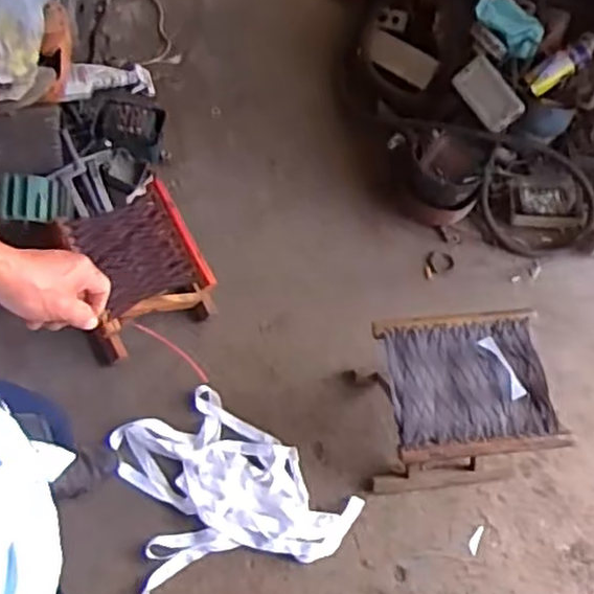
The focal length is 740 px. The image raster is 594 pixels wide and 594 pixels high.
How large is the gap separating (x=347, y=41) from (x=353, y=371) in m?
0.932

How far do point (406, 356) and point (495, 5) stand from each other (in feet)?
2.852

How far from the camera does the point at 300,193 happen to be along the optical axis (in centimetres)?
185.7

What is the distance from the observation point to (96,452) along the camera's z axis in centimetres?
145.3

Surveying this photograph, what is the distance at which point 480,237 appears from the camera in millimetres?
1779

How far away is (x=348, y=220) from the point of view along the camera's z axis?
1.827 meters

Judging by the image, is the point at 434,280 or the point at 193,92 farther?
the point at 193,92

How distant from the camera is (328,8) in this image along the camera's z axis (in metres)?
2.077

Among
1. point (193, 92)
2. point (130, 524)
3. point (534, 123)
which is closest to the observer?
point (130, 524)

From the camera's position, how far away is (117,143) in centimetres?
172.2

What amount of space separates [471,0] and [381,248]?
64.2cm

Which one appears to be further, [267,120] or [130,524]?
[267,120]

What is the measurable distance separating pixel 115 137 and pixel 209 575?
991 mm

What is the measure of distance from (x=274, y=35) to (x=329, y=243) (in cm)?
64.8

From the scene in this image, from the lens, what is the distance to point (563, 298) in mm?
1728

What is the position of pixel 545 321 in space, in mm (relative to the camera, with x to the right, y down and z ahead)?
(568, 56, 1698)

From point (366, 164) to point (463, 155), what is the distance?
256 millimetres

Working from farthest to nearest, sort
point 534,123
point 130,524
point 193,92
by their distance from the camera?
point 193,92 → point 534,123 → point 130,524

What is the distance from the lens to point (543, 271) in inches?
68.75

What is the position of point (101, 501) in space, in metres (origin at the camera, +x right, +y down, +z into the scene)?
(-0.373, 0.391, 1.415)

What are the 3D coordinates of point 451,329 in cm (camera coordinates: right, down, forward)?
(28.5, 6.1, 137.1)

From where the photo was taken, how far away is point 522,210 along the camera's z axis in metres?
1.779

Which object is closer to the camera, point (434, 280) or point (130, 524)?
point (130, 524)
